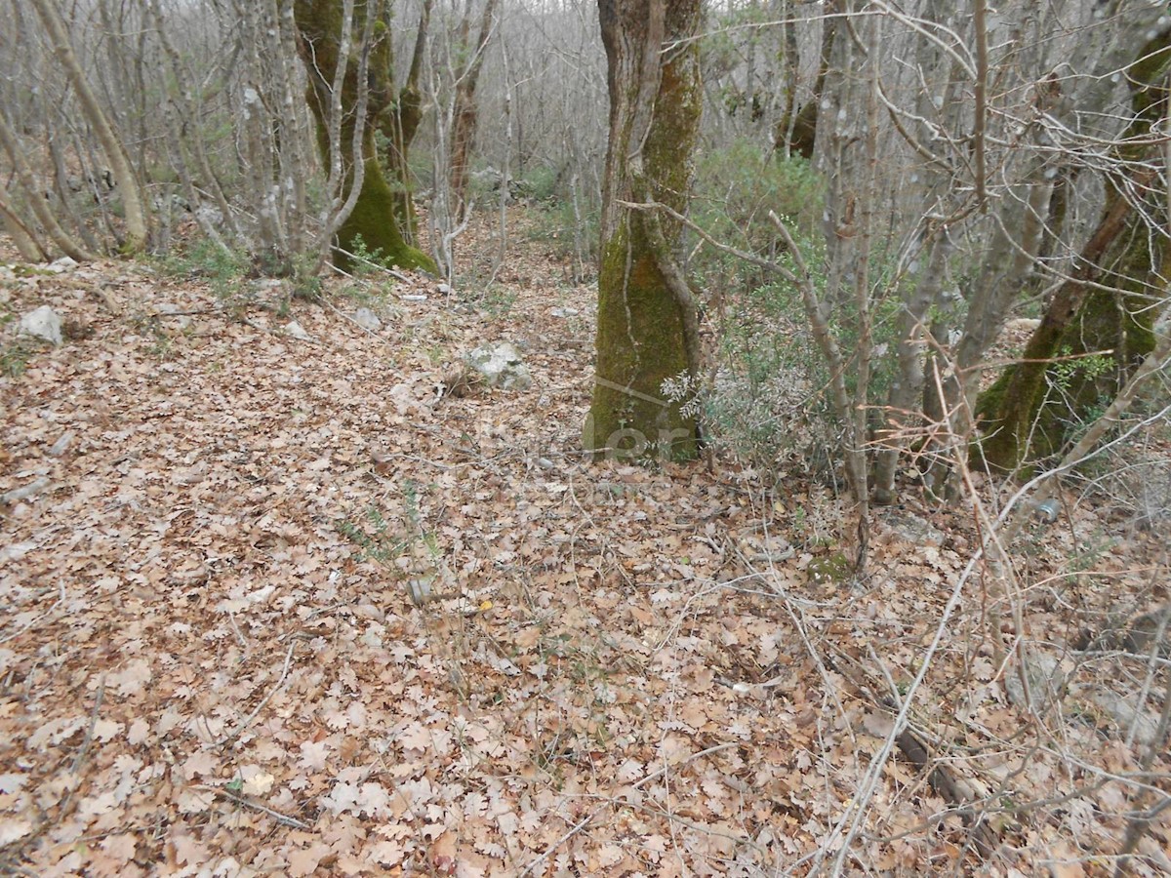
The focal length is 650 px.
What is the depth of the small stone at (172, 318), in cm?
658.2
